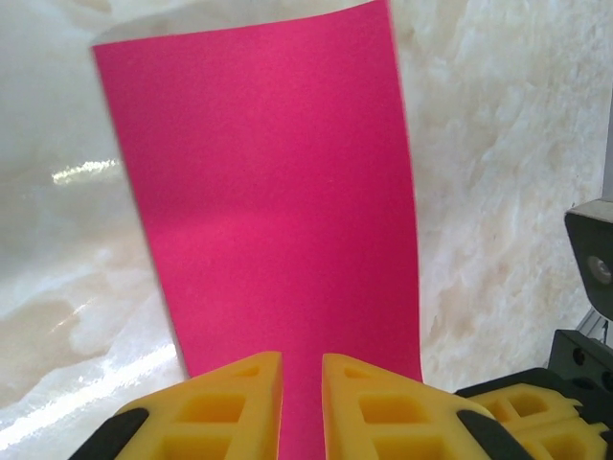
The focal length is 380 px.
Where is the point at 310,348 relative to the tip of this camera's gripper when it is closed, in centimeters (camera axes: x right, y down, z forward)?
(0.4, 2.4, 9.6)

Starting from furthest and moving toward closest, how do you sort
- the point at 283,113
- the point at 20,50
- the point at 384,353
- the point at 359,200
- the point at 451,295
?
the point at 451,295, the point at 384,353, the point at 359,200, the point at 283,113, the point at 20,50

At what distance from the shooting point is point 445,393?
0.231ft

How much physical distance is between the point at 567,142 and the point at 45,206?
0.440 meters

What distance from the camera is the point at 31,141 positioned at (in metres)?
0.107

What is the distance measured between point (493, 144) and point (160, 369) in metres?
0.266

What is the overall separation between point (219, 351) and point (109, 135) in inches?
3.64

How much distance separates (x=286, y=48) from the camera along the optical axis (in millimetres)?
155

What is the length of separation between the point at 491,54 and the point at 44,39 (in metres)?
0.264

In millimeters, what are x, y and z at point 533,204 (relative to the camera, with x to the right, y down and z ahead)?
(213, -26, 341)

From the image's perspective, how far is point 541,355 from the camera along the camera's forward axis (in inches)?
16.70

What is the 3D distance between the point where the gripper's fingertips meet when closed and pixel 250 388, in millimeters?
25

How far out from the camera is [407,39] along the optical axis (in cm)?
20.1

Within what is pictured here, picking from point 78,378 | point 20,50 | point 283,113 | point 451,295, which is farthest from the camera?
point 451,295

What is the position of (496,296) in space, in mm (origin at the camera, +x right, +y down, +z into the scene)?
(168, 54, 320)

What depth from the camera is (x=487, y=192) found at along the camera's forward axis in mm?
283

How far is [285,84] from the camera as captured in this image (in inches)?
6.17

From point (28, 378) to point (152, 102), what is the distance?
0.315 feet

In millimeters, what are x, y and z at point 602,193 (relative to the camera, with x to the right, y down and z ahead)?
(390, -52, 480)

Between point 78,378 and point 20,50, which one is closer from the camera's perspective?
point 20,50

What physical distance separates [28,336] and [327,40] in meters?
0.160

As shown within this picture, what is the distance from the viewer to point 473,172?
0.871 ft

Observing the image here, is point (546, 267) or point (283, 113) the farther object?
point (546, 267)

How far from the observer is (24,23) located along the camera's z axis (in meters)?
0.102

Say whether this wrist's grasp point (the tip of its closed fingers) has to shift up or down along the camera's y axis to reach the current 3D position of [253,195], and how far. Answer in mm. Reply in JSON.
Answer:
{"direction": "up", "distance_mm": 50}

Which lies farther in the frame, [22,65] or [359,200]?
[359,200]

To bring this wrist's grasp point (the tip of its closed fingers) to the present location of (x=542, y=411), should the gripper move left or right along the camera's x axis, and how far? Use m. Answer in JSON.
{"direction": "right", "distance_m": 0.072}
